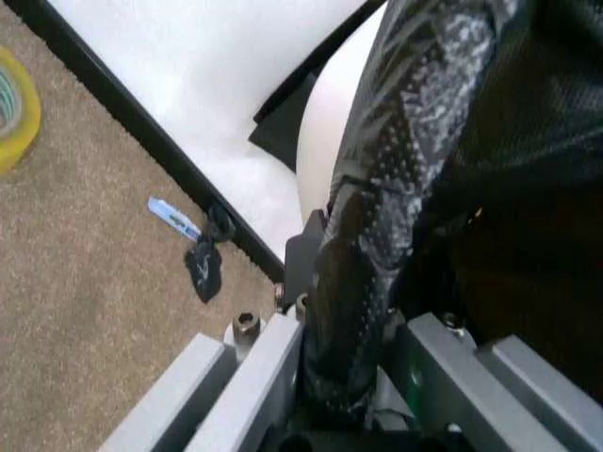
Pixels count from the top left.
I need the depth offset of the point at (168,33) relative to the point at (419,364), please. Tell me briefly.
Close to 327 mm.

depth of the point at (40,56)
Tell me briefly.
That's 426 mm.

Distance of the point at (185,333) from the lens? Tell me briefly.
Roughly 510 mm.

Compare the depth of the point at (195,382) and the point at (222,79); which is closer to the camera? Tell me briefly.
The point at (195,382).

How far away does the point at (48,197) sit from the point where this was shot? Tell me briefly.
Roughly 396 mm.

Checking: how far is the point at (195,382) from the point at (168,33)? Tell me briefly.
The distance is about 433 mm.

